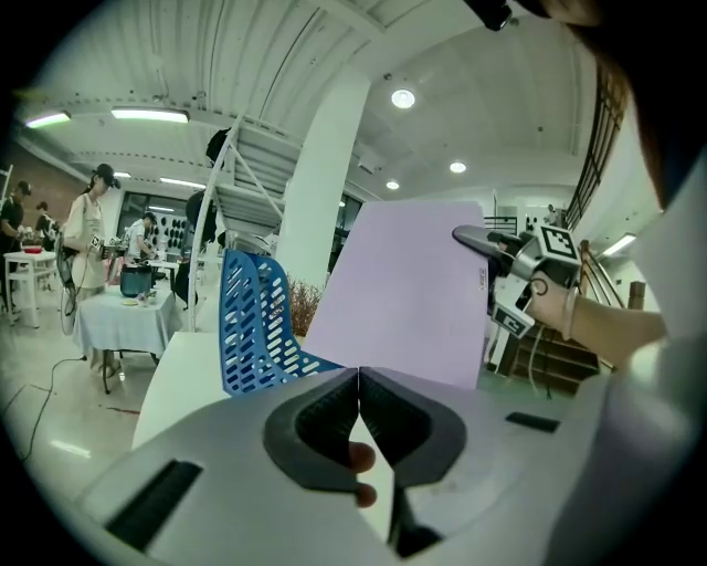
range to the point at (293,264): 79.8 centimeters
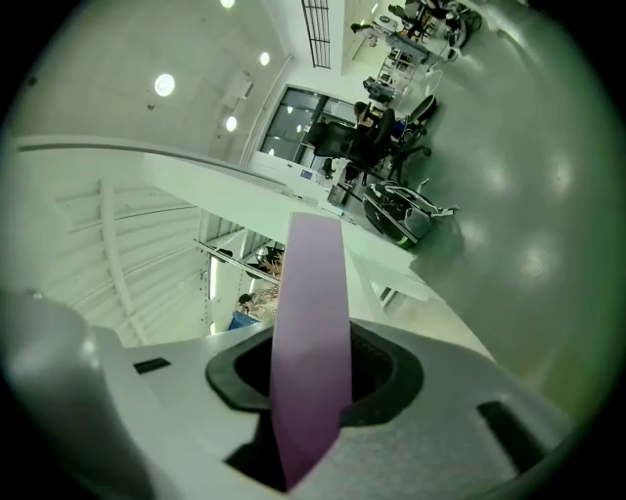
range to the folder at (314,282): 8.9 centimeters
